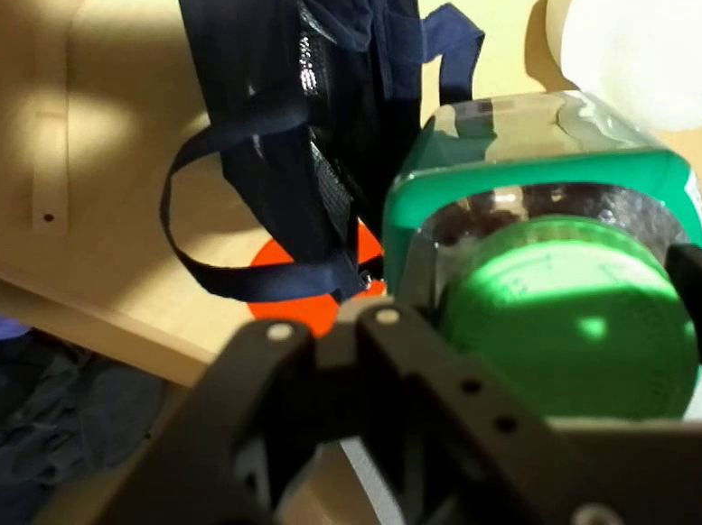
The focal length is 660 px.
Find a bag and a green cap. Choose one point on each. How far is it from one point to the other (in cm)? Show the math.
Bag: at (297, 61), depth ≈ 35.2 cm
Green cap: at (566, 311), depth ≈ 13.6 cm
Difference in the image plane ≈ 13.8 cm
Depth difference = 35.2 − 13.6 = 21.6 cm
Straight-line distance = √(difference in the image plane² + depth difference²) = √(13.8² + 21.6²) = 25.6 cm
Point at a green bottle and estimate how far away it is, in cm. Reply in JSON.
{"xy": [546, 201], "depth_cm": 16.0}
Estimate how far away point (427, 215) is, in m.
0.17
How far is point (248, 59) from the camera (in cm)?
41.3
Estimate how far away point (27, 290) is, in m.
0.62
